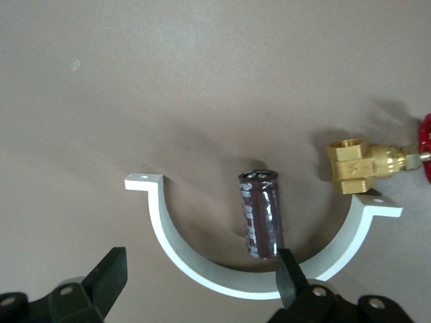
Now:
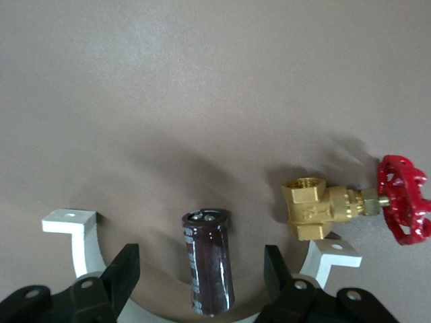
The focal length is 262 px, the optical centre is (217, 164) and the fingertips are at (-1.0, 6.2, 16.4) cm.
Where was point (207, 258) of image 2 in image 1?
[261, 209]
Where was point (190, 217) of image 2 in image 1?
[245, 176]
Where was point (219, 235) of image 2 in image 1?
[271, 190]
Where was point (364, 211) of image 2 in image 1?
[405, 166]
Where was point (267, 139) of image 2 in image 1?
[311, 106]
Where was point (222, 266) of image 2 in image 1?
[274, 218]
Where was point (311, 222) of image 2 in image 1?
[354, 177]
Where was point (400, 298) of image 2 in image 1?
out of view
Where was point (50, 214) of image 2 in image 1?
[128, 176]
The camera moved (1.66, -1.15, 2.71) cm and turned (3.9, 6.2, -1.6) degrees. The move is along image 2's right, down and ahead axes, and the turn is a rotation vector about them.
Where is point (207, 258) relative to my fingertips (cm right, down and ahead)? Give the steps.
In image 1: (261, 209)
Lens distortion: small
Corrected for the turn = (261, 209) rotated by (-3.9, -6.2, 1.6) degrees = (231, 228)
Shift in y = 228 - 258 = -30 px
Pixels from centre = 228 - 164 = 64 px
Depth = (focal length × move down - pixels from centre × move ahead) / shift = (262 × (-1.15) - 64 × 2.71) / (-30) = (-301.3 - 173.44) / (-30) = -474.74 / (-30) = 15.8 cm
Right of the camera = (x - centre x) × depth / focal length = (207 - 217) × 15.8 / 262 = -0.6 cm
Down from the camera = (y - centre y) × depth / focal length = (258 - 164) × 15.8 / 262 = 5.7 cm
From the fingertips = (right, down, depth) - fingertips = (-0.6, 5.7, 15.8) - (-1.0, 6.2, 16.4) = (0.4, -0.5, -0.6) cm
Between the fingers? yes
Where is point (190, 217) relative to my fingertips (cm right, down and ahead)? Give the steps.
In image 1: (245, 176)
Lens distortion: small
Corrected for the turn = (245, 176) rotated by (-3.9, -6.2, 1.6) degrees = (216, 194)
Shift in x = 216 - 190 = 26 px
Pixels from centre = 216 - 217 = -1 px
Depth = (focal length × move right - pixels from centre × move ahead) / shift = (262 × 1.66 - (-1) × 2.71) / 26 = (434.92 - (-2.71)) / 26 = 437.63 / 26 = 16.8 cm
Right of the camera = (x - centre x) × depth / focal length = (190 - 217) × 16.8 / 262 = -1.7 cm
Down from the camera = (y - centre y) × depth / focal length = (217 - 164) × 16.8 / 262 = 3.4 cm
From the fingertips = (right, down, depth) - fingertips = (-1.7, 3.4, 16.8) - (-1.0, 6.2, 16.4) = (-0.7, -2.8, 0.4) cm
Between the fingers? no
